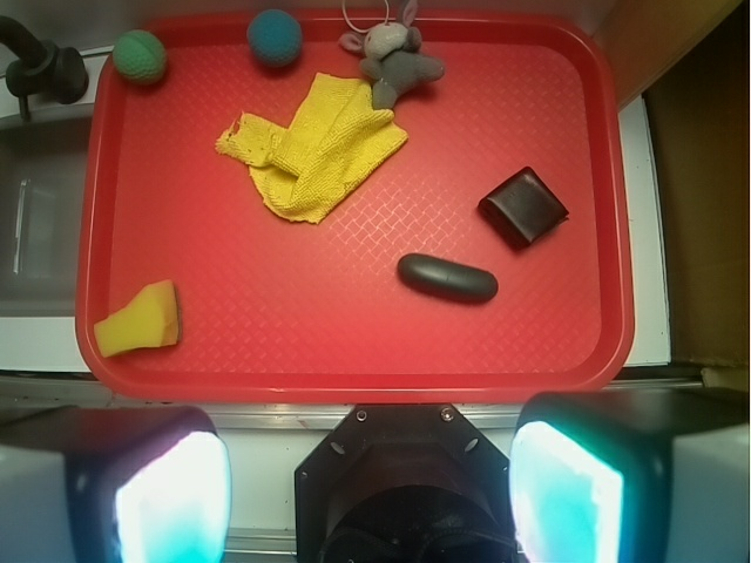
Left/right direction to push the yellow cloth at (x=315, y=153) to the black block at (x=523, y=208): right.
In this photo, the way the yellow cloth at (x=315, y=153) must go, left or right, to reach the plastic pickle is right.
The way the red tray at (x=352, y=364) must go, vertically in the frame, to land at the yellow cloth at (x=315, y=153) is up.
